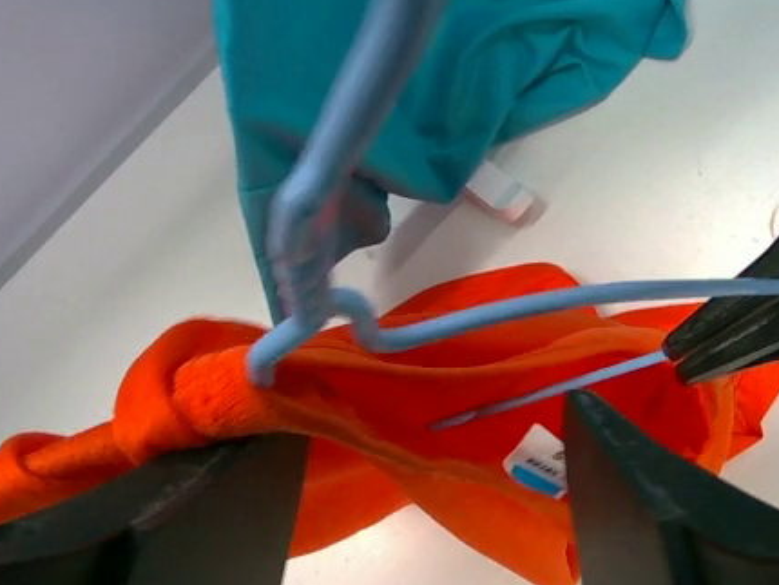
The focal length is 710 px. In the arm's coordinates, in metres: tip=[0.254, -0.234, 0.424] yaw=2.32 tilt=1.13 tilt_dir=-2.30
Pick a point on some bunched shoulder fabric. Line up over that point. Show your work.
Bunched shoulder fabric: at (203, 392)
Going straight down, the gripper lands at: (461, 417)
Gap right in the image ≈ -0.023 m
Gap up in the image ≈ -0.004 m
Image right, in the arm's axes = (cos(yaw), sin(yaw)) = (cos(2.32), sin(2.32)) = (-0.681, 0.732)
Image up, in the arm's axes = (-sin(yaw), cos(yaw)) = (-0.732, -0.681)
Move = gap right · image right + gap up · image up = -0.023 · (-0.681, 0.732) + (-0.004) · (-0.732, -0.681) = (0.019, -0.014) m
Goal = tip + move = (0.254, -0.234) + (0.019, -0.014) = (0.273, -0.248) m
Length of the move = √(0.019² + (-0.014)²) = 0.024 m
Already lined up (within 0.02 m)? 0.024 ≥ 0.02, so no
